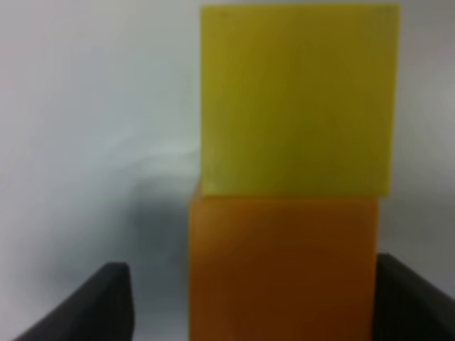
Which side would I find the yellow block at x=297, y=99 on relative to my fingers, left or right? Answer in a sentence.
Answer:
Relative to the gripper, the yellow block at x=297, y=99 is on the right.
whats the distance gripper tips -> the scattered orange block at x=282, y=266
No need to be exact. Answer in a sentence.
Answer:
The Euclidean distance from the gripper fingertips to the scattered orange block at x=282, y=266 is 2 cm.
